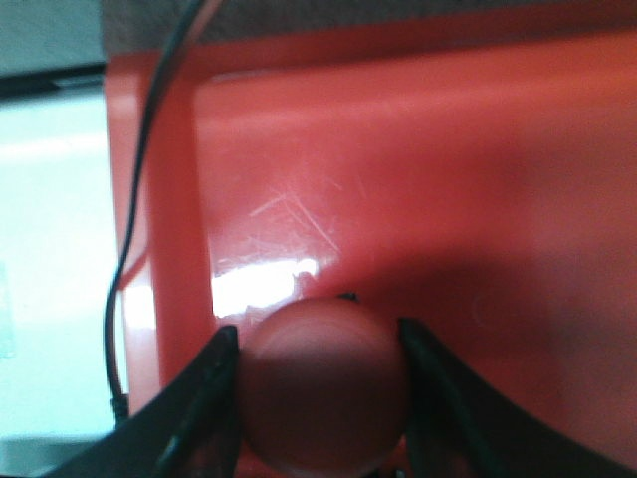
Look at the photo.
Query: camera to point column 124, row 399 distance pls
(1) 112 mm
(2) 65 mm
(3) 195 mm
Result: 3
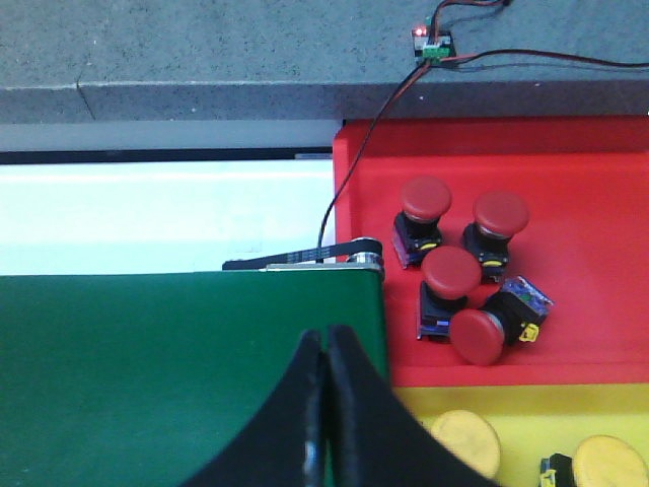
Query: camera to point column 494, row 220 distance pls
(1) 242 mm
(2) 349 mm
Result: 2
